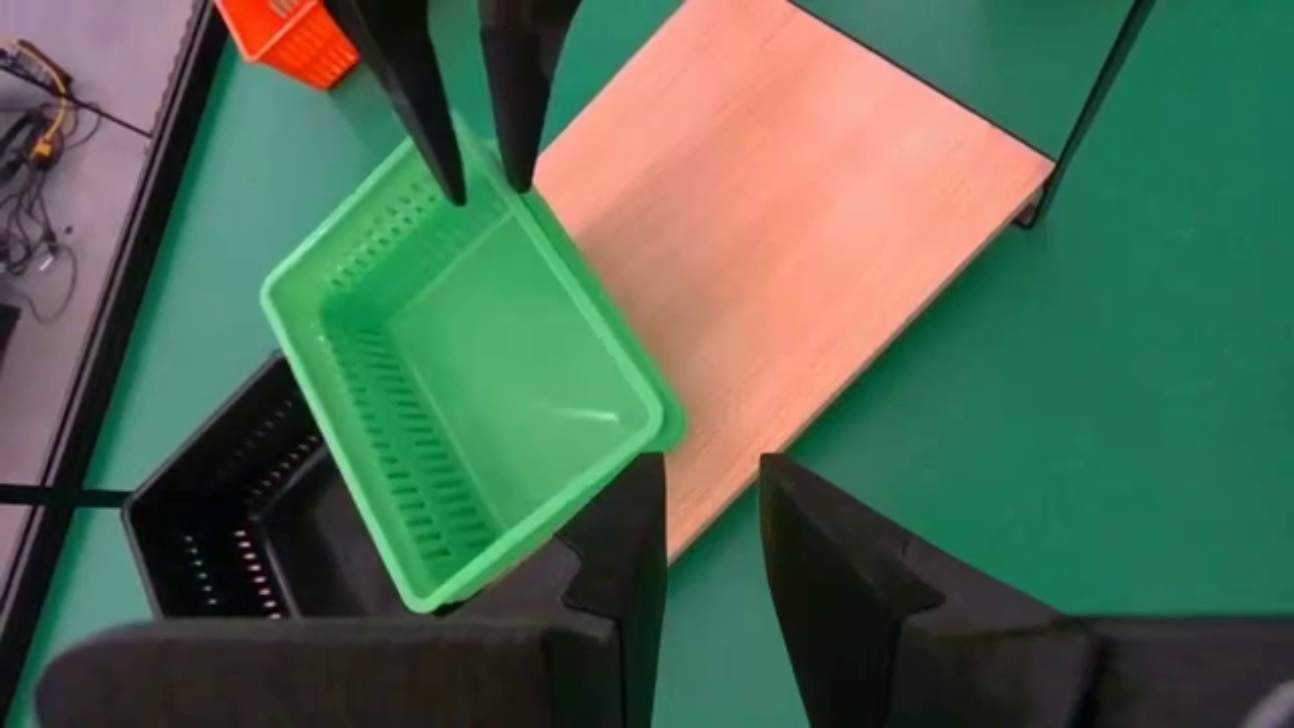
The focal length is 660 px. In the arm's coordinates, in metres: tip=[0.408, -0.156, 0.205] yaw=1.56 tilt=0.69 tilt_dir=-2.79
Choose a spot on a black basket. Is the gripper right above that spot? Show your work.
Black basket: at (245, 526)
Going straight down, the gripper lands at: (804, 536)
Error right in the picture ≈ -0.271 m
Error up in the picture ≈ 0.006 m
Picture right, in the arm's axes = (cos(yaw), sin(yaw)) = (cos(1.56), sin(1.56)) = (0.011, 1.000)
Picture up, in the arm's axes = (-sin(yaw), cos(yaw)) = (-1.000, 0.011)
Move = error right · picture right + error up · picture up = -0.271 · (0.011, 1.000) + 0.006 · (-1.000, 0.011) = (-0.009, -0.271) m
Goal = tip + move = (0.408, -0.156) + (-0.009, -0.271) = (0.399, -0.427) m
Distance to move = √((-0.009)² + (-0.271)²) = 0.271 m
Lined up (within 0.02 m)? 0.271 ≥ 0.02, so no
